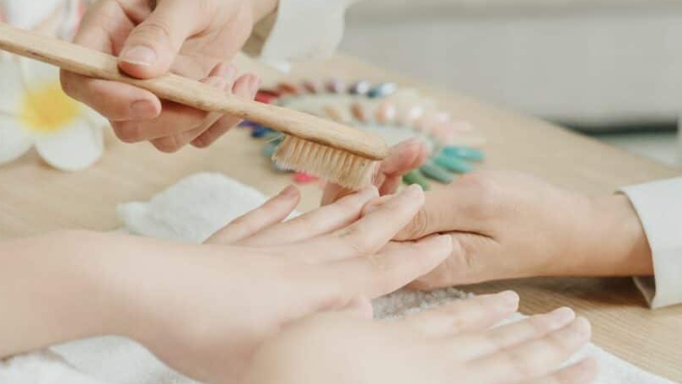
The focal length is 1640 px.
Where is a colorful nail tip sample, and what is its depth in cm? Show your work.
Position in the image: (382, 121)
Edges: (257, 93), (483, 154)
Size in the image = sqrt((483 - 257)^2 + (154 - 93)^2) = 234 px
Actual size ≈ 14.8 cm
Depth = focal length * actual size / size in the image = 1640 * 14.8 / 234 = 103.7 cm
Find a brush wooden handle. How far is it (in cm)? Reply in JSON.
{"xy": [176, 90], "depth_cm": 81.9}
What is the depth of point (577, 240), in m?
0.861
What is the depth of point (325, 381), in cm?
69.4
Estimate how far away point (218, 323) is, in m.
0.754
